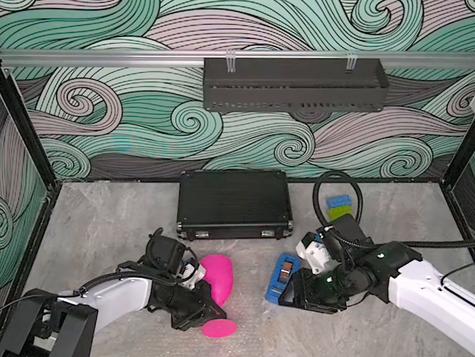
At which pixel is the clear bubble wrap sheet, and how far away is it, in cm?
(155, 352), 89.6 cm
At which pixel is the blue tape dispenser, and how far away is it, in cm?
(288, 264), 99.6 cm
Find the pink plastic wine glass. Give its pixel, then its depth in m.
(219, 269), 0.934 m
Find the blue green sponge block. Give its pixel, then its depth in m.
(338, 207), 1.152 m
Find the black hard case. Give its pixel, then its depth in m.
(251, 194), 1.169 m
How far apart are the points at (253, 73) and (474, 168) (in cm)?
68.2
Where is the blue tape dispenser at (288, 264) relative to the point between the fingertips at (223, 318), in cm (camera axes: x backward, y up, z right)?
-10.5, 10.2, 15.0
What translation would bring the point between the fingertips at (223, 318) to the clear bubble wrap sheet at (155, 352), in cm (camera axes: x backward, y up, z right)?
-0.5, -7.3, -14.7
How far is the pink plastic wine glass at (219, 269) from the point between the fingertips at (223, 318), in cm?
10.7
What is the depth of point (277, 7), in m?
0.902
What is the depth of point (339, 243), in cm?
67.6
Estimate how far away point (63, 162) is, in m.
1.245
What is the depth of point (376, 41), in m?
0.962
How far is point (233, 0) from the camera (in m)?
0.886
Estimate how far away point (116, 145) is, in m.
1.171
